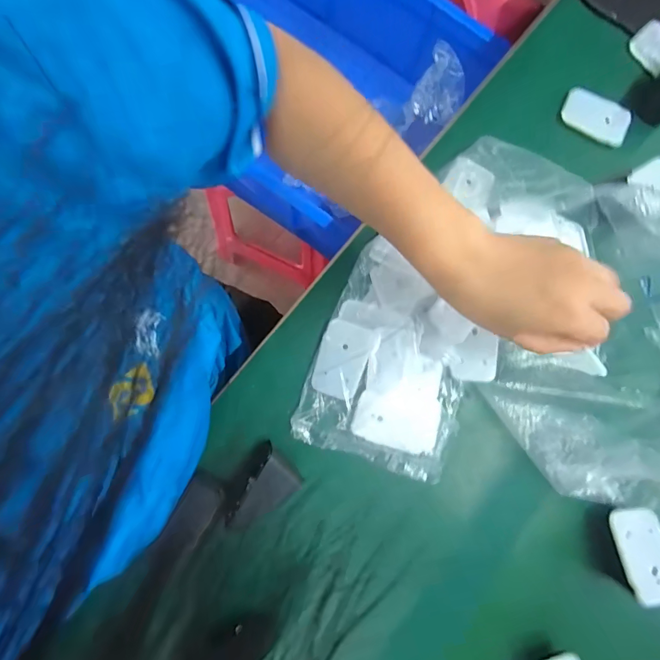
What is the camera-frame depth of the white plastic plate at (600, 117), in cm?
39.0
